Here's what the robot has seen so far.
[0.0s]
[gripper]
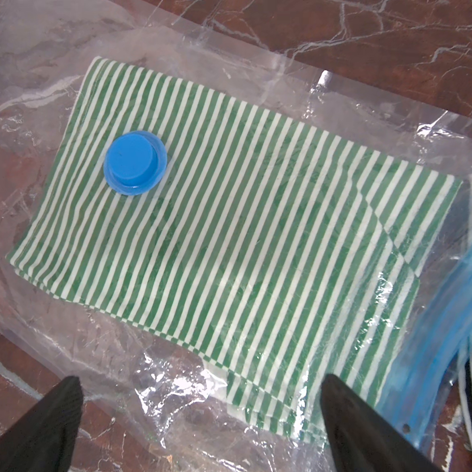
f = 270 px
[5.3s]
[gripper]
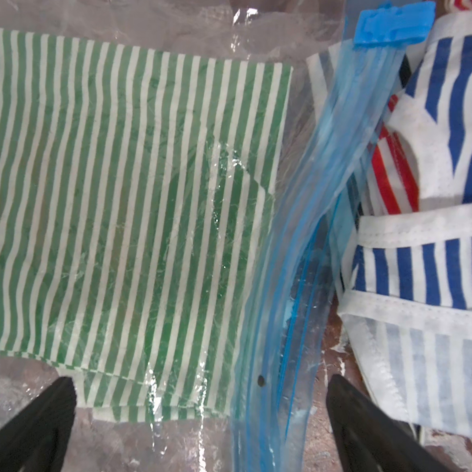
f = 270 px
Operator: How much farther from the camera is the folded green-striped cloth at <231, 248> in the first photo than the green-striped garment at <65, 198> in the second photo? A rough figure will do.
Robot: 42 millimeters
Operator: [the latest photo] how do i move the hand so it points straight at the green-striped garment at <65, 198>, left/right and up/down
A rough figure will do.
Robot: Left: 83 millimeters / up: 32 millimeters
